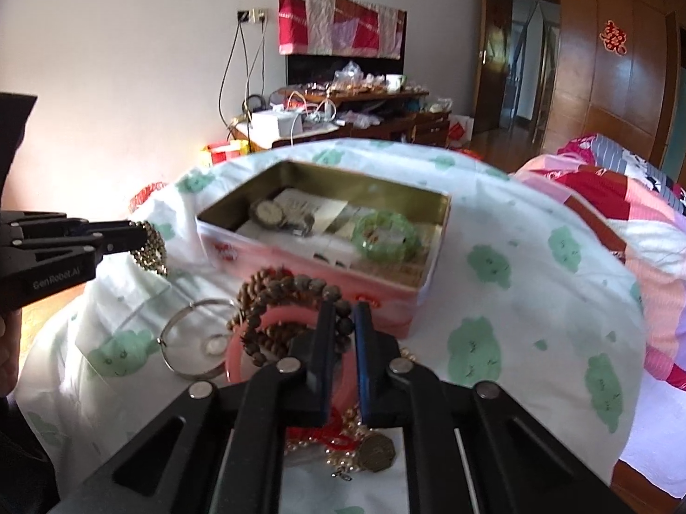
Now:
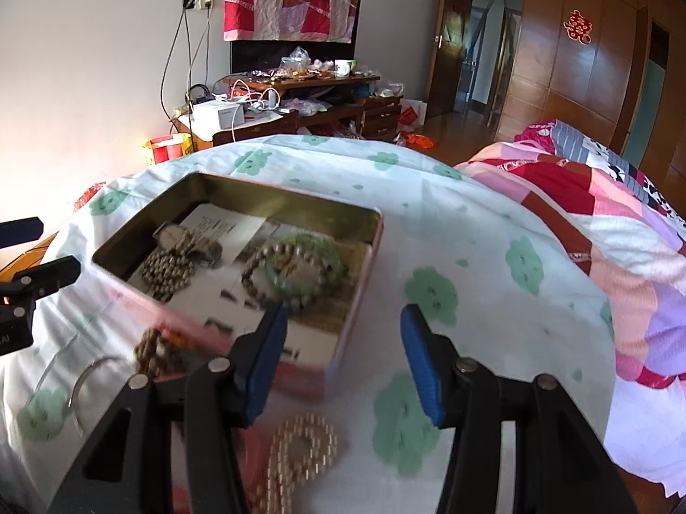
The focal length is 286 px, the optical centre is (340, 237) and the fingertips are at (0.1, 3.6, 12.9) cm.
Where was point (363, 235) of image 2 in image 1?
[433, 217]
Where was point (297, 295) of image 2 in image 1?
[383, 255]
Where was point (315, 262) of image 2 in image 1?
[394, 234]
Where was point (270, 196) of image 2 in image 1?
[353, 182]
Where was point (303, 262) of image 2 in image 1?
[384, 234]
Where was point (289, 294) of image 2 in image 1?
[376, 255]
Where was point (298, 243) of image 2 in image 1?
[378, 220]
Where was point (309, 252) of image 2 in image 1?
[388, 227]
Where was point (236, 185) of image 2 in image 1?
[323, 172]
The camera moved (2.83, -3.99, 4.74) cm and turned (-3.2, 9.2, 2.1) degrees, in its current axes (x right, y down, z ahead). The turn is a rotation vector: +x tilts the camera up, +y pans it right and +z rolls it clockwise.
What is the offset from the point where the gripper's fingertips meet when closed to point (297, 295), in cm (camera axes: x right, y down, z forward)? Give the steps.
Same point in image 1: (383, 255)
Lens distortion: small
Without the rotation = (383, 255) rotated by (3.2, -9.2, -2.1) degrees = (337, 238)
Parallax in y = 238 - 295 = -57 px
Pixels from centre = 238 - 237 = 1 px
Depth = (focal length · move down - pixels from centre · move ahead) / parallax = (286 · (-3.99) - 1 · 4.74) / (-57) = (-1141.14 - 4.74) / (-57) = -1145.88 / (-57) = 20.1 cm
Right of the camera ≈ -3.1 cm
Down from the camera ≈ 4.2 cm
Offset = (right, down, depth) - fingertips = (-3.1, 4.2, 20.1) - (0.1, 3.6, 12.9) = (-3.2, 0.6, 7.2) cm
Is that point where the fingertips would close? no
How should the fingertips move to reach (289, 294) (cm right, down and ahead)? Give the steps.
Same point in image 1: (376, 255)
Lens distortion: small
Without the rotation = (376, 255) rotated by (3.2, -9.2, -2.1) degrees = (330, 238)
Parallax in y = 238 - 294 = -56 px
Pixels from centre = 238 - 237 = 1 px
Depth = (focal length · move down - pixels from centre · move ahead) / parallax = (286 · (-3.99) - 1 · 4.74) / (-56) = (-1141.14 - 4.74) / (-56) = -1145.88 / (-56) = 20.5 cm
Right of the camera ≈ -3.8 cm
Down from the camera ≈ 4.2 cm
Offset = (right, down, depth) - fingertips = (-3.8, 4.2, 20.5) - (0.1, 3.6, 12.9) = (-3.9, 0.6, 7.6) cm
Is that point where the fingertips would close? no
